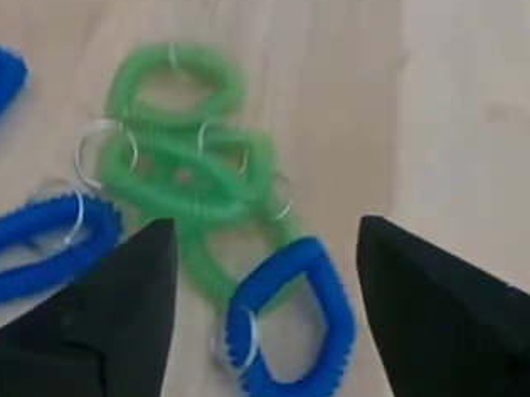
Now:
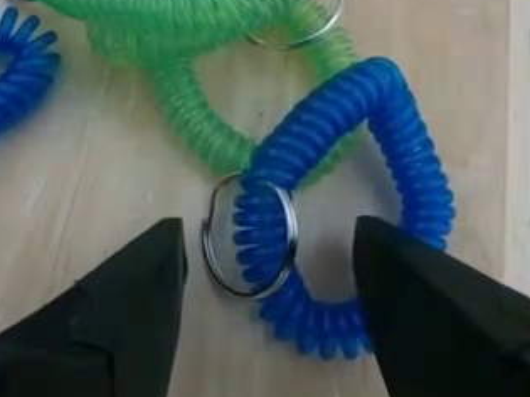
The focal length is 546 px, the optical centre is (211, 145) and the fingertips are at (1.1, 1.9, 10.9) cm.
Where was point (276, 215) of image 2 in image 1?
[246, 326]
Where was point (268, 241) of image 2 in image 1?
[243, 343]
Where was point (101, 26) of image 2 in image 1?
[149, 211]
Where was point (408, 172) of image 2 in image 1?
[328, 304]
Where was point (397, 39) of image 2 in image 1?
[325, 220]
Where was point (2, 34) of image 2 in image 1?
[92, 213]
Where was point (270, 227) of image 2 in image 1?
[243, 334]
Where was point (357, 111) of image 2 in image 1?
[297, 267]
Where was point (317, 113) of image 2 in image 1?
[273, 267]
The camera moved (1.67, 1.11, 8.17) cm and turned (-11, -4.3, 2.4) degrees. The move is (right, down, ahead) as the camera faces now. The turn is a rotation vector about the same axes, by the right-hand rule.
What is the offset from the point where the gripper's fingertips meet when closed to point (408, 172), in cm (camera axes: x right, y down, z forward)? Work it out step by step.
Match in image 1: (328, 304)
Lens distortion: small
Corrected for the turn = (328, 304) rotated by (11, 4.3, -2.4) degrees = (371, 191)
Parallax in x = 371 − 408 = -37 px
Pixels from centre = 371 − 211 = 160 px
Depth = (focal length × move right − pixels from centre × move ahead) / parallax = (546 × 1.67 − 160 × 8.17) / (-37) = (911.82 − 1307.2) / (-37) = -395.38 / (-37) = 10.7 cm
Right of the camera = (x − centre x) × depth / focal length = (408 − 211) × 10.7 / 546 = 3.9 cm
Down from the camera = (y − centre y) × depth / focal length = (172 − 145) × 10.7 / 546 = 0.5 cm
Offset = (right, down, depth) − fingertips = (3.9, 0.5, 10.7) − (1.1, 1.9, 10.9) = (2.8, -1.4, -0.2) cm
If I closed now, would that point be between the fingertips? maybe
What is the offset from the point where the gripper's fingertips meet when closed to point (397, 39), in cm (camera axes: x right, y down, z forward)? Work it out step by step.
Match in image 1: (325, 220)
Lens distortion: small
Corrected for the turn = (325, 220) rotated by (11, 4.3, -2.4) degrees = (369, 109)
Parallax in y = 109 − 39 = 70 px
Pixels from centre = 109 − 145 = -36 px
Depth = (focal length × move down − pixels from centre × move ahead) / parallax = (546 × 1.11 − (-36) × 8.17) / 70 = (606.06 − (-294.12)) / 70 = 900.18 / 70 = 12.9 cm
Right of the camera = (x − centre x) × depth / focal length = (397 − 211) × 12.9 / 546 = 4.4 cm
Down from the camera = (y − centre y) × depth / focal length = (39 − 145) × 12.9 / 546 = -2.5 cm
Offset = (right, down, depth) − fingertips = (4.4, -2.5, 12.9) − (1.1, 1.9, 10.9) = (3.3, -4.4, 2.0) cm
If I closed now, would that point be between the fingertips? no
